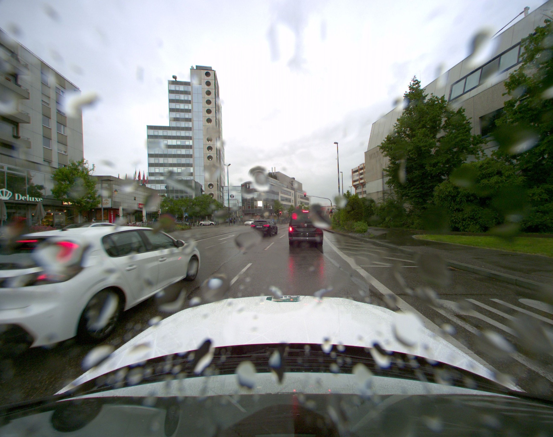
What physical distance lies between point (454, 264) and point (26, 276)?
29.0ft

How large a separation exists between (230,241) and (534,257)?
44.0 feet

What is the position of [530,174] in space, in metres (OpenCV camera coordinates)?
(15.79, -2.66, 13.07)

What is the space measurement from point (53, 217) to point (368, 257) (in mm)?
35207

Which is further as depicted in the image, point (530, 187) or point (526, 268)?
point (530, 187)

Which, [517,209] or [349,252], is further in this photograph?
[517,209]

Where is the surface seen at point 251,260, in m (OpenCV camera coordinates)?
(-1.07, 1.54, 7.55)

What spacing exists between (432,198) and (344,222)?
7.22 metres

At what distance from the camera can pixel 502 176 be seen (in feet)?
37.2

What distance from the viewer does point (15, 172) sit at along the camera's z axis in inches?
818

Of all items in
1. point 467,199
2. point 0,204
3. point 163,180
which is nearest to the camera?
point 467,199

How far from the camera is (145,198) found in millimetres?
39883

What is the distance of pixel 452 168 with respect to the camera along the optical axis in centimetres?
1511

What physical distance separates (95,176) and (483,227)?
43181mm

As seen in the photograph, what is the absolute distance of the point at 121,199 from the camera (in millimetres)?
32366

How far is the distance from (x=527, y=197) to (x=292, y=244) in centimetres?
1261

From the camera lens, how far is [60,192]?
73.3ft

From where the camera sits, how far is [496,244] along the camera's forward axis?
8.57m

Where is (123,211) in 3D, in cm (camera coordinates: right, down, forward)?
(-2619, -92, 3462)

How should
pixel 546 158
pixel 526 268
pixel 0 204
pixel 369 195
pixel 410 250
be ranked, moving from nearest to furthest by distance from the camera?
pixel 526 268, pixel 410 250, pixel 546 158, pixel 0 204, pixel 369 195

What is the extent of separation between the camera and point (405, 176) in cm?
1810

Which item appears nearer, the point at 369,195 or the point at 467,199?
the point at 467,199

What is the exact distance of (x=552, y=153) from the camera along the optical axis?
10.0m
